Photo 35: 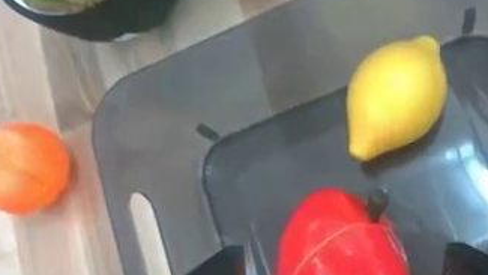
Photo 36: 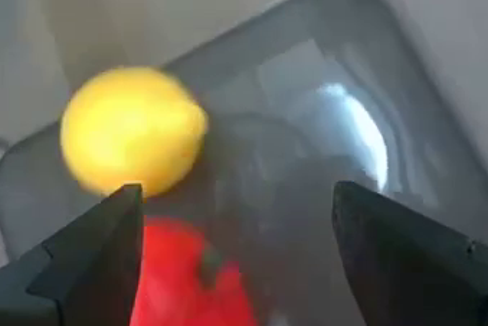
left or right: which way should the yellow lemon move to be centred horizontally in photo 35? left
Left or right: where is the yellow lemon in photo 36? left
